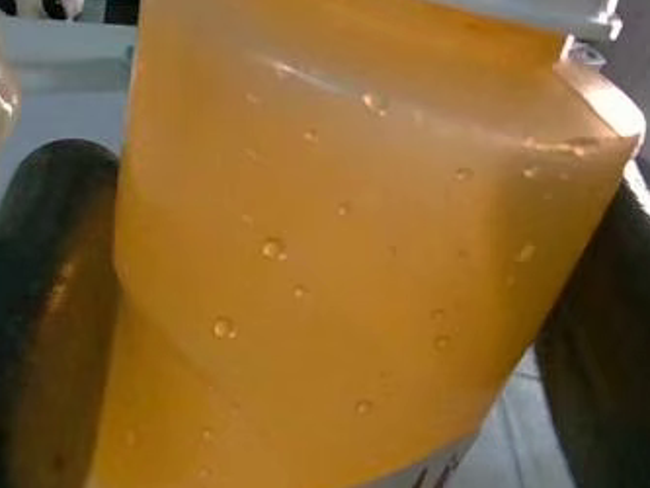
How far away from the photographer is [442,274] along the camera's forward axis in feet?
0.227

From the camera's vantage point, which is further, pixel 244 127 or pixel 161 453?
pixel 161 453

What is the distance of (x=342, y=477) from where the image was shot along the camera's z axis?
0.086 metres

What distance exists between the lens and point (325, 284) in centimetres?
7.0

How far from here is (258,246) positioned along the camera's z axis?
69 mm

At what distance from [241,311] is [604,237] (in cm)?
3.6

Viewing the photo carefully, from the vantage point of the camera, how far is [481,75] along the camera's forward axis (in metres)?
0.066

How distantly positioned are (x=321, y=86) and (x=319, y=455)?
0.134 feet

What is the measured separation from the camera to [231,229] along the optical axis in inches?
2.74

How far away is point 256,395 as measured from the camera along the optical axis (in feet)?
0.260

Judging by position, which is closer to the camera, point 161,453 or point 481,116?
point 481,116

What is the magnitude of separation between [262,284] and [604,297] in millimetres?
34

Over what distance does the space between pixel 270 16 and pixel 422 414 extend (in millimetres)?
43

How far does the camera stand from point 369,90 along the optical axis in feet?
0.198

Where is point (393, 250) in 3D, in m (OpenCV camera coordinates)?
(0.006, 0.000, 0.067)

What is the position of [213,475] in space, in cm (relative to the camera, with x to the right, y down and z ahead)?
(-1.2, 2.5, 8.7)

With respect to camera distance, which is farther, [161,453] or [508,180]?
[161,453]

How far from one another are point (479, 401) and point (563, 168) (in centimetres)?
3.0

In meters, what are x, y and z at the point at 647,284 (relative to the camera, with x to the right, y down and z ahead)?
(0.029, 0.003, 0.074)

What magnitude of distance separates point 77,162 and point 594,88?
0.051 meters

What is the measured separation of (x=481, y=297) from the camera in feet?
0.238
